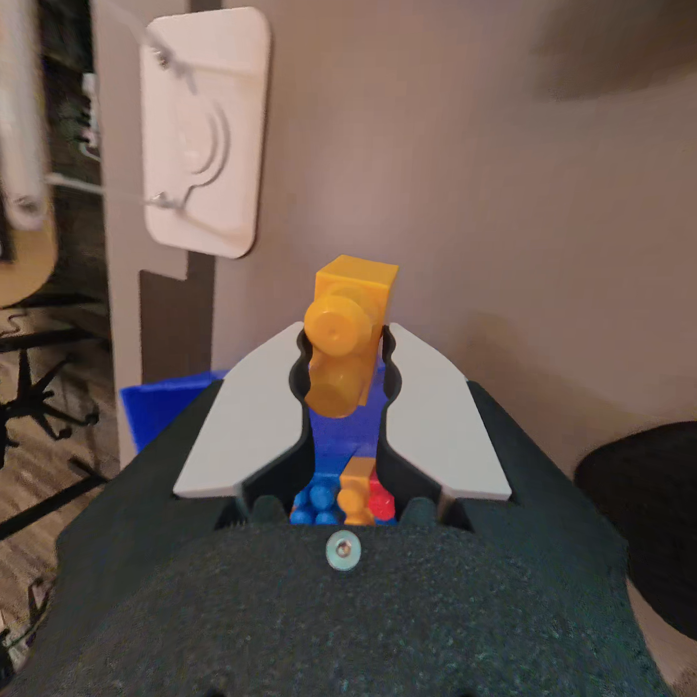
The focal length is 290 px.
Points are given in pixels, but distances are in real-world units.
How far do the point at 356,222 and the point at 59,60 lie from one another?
6.372 ft

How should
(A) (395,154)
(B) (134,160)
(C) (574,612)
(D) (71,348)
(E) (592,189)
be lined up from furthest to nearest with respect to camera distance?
1. (D) (71,348)
2. (B) (134,160)
3. (A) (395,154)
4. (E) (592,189)
5. (C) (574,612)

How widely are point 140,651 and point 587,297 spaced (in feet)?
0.98

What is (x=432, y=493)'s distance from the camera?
64 mm

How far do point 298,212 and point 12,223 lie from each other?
0.21 m

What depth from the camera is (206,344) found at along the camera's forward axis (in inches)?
15.40

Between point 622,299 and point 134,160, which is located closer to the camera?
point 622,299

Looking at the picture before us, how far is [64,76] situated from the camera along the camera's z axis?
1.30 metres

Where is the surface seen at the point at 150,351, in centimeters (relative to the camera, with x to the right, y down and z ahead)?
(-29.5, 0.5, 43.5)

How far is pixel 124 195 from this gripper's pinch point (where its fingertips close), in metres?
0.43

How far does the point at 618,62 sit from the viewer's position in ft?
0.65

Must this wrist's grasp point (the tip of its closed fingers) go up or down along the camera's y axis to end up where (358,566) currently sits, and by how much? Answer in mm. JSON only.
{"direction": "down", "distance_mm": 45}

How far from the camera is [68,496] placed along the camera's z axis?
1818 millimetres

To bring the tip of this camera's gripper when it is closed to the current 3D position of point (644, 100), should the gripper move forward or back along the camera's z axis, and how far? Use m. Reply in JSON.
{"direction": "forward", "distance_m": 0.053}

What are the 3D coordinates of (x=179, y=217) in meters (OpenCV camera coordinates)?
(-0.205, -0.160, 0.356)

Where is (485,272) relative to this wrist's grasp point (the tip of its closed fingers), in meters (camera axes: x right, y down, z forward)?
(0.120, -0.056, 0.110)

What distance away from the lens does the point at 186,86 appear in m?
0.31

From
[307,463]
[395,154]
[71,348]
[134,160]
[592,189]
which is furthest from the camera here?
[71,348]

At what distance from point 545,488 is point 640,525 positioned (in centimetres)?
28.1

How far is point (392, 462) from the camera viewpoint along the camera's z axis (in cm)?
7.0

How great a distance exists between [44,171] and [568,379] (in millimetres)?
422

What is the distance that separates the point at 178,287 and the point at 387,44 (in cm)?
34.2

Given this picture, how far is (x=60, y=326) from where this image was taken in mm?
1747

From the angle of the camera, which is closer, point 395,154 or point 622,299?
point 622,299

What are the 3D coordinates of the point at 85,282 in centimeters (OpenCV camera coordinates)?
(-142.4, -35.4, 158.1)

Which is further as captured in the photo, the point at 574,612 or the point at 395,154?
the point at 395,154

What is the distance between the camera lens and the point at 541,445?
0.27 m
